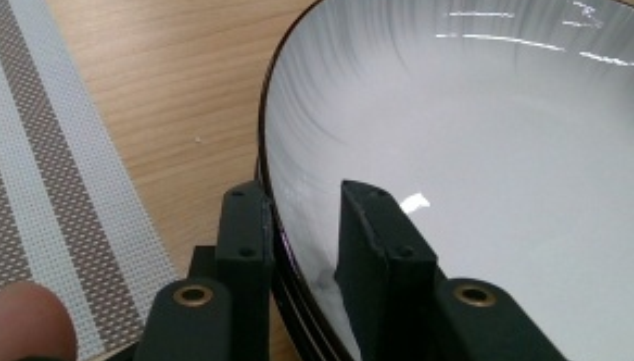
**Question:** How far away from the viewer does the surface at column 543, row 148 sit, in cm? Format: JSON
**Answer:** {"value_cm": 19.4}

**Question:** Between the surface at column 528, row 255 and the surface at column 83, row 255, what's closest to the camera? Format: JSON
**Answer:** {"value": "surface at column 83, row 255"}

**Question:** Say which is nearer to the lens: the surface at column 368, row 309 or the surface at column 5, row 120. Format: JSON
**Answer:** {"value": "surface at column 368, row 309"}

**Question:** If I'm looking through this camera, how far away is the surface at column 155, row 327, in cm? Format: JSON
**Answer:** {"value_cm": 5.8}

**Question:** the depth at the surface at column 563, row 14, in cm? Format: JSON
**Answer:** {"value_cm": 19.8}

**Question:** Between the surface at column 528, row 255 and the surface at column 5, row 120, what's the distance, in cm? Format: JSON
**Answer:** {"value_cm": 18.5}

